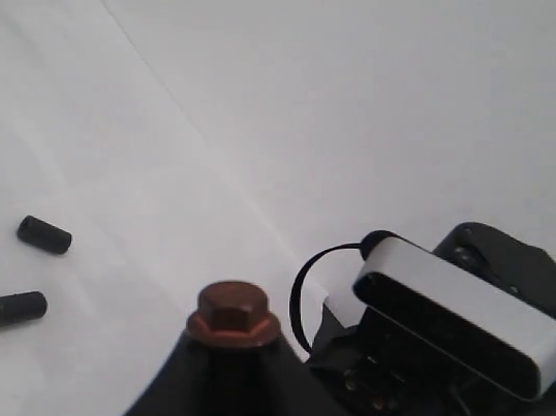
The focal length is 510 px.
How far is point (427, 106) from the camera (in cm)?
65.3
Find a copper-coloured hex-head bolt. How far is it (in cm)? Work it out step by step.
Location: (233, 317)
Edge pixels: (192, 314), (272, 314)
Size in pixels = 272 − 192 = 80 px
Real size ≈ 1.7 cm
Depth = focal length × real size ÷ size in pixels = 510 × 1.7 ÷ 80 = 10.8 cm
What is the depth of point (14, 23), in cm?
53.9
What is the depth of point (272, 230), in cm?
74.5
